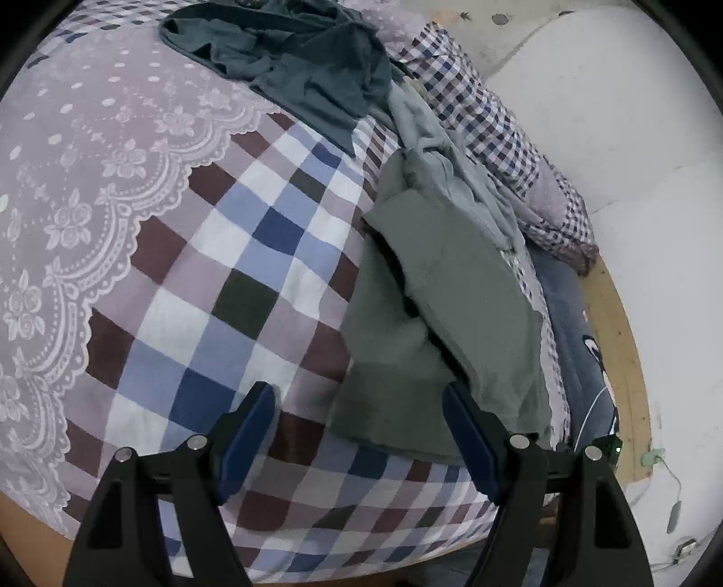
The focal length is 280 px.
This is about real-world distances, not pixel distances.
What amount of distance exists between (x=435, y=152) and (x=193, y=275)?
0.424 m

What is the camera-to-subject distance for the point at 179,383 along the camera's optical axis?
0.093 meters

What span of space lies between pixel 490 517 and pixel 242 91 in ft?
1.665

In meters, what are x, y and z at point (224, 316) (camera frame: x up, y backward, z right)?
(-0.001, -0.109, -0.055)

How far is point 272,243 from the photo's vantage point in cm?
13.5

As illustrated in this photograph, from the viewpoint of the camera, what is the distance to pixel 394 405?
0.154 metres

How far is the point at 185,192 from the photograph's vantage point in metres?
0.107

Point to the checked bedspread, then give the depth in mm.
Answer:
(253, 253), 126 mm

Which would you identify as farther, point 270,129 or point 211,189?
point 270,129

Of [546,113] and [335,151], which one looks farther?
[546,113]

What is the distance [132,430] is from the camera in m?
0.076

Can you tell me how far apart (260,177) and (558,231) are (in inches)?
47.97

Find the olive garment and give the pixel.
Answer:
(434, 325)

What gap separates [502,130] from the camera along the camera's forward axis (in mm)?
647

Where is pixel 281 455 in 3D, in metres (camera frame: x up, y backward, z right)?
(-0.067, -0.117, -0.035)

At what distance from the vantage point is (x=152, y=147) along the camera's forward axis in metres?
0.095

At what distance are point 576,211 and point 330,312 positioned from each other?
1297 mm

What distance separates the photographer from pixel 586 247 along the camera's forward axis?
0.922 m

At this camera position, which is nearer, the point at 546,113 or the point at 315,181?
the point at 315,181
